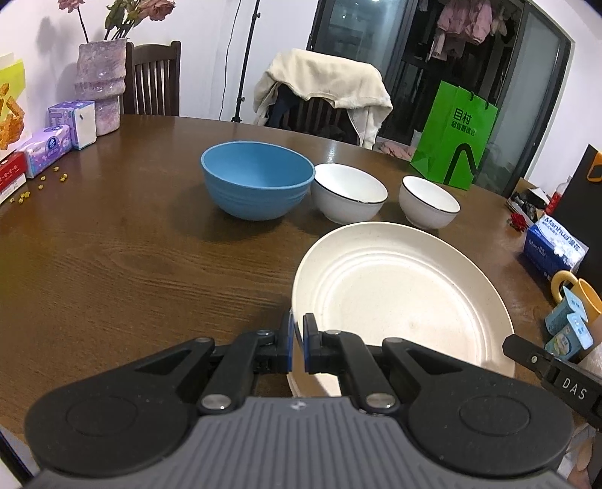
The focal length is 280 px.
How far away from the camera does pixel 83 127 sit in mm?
434

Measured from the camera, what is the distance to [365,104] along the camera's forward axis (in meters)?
1.275

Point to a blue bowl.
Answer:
(258, 184)

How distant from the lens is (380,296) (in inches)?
8.78

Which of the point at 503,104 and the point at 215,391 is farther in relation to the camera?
the point at 503,104

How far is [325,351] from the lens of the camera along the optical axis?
104 millimetres

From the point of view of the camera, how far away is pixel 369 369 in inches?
2.94

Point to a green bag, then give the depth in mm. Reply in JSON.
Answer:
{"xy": [453, 135], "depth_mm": 614}

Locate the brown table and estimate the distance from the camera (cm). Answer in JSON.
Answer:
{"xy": [112, 256], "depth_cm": 27.2}

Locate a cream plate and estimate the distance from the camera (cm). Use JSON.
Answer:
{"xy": [402, 296], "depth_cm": 22.7}

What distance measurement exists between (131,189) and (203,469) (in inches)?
17.31

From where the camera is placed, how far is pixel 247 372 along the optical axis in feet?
0.241

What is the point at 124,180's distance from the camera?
39.2 cm

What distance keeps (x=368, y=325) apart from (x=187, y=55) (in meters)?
1.504

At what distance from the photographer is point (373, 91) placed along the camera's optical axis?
124.6cm

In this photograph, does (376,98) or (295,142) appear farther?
(376,98)

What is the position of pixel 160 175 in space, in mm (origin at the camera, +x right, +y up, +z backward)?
(-236, 129, -423)

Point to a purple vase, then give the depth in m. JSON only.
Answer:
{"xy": [101, 85], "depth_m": 0.437}

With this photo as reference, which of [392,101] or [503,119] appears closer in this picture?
[503,119]

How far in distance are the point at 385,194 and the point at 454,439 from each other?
1.262 feet

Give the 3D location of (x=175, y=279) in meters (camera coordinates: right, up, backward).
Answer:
(-0.129, -0.029, -0.271)

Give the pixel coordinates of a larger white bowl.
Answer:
[349,192]

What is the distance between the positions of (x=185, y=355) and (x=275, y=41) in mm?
1955
